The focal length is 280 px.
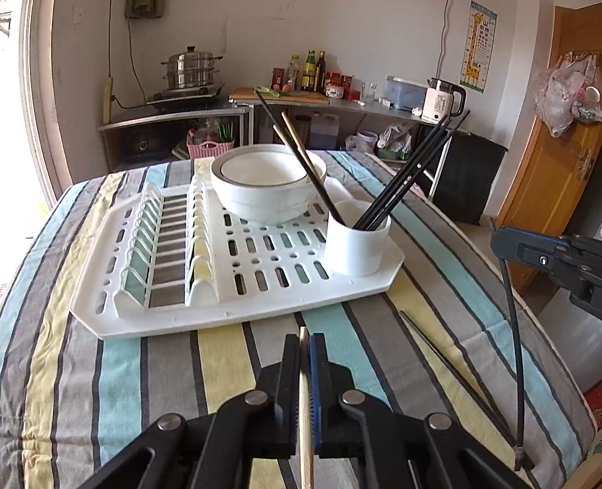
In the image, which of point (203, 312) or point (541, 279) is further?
point (541, 279)

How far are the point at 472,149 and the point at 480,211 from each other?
1.719ft

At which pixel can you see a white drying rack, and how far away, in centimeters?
[170, 316], 23.9 centimeters

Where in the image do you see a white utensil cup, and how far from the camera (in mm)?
(355, 247), 281 mm

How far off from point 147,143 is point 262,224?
119.7 cm

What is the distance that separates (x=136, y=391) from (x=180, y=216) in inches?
10.09

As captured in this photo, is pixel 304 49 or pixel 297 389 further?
pixel 304 49

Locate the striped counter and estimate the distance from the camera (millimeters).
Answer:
[79,388], 169 millimeters

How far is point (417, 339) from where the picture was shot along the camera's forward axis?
256 millimetres

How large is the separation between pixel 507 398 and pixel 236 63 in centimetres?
173.0

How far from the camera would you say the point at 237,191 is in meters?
0.309

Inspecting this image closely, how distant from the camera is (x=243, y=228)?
1.207ft

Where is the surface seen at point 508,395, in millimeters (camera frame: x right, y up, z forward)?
(217, -150, 199)

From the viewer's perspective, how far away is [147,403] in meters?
0.178

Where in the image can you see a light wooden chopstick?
(305, 435)

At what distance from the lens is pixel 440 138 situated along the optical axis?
262 millimetres

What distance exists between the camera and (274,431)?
6.5cm

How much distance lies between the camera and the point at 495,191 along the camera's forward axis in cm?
172.3

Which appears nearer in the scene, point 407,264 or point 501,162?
point 407,264

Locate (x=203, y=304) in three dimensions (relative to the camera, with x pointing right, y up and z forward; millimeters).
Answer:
(-94, -57, 253)

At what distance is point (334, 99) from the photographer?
4.261ft
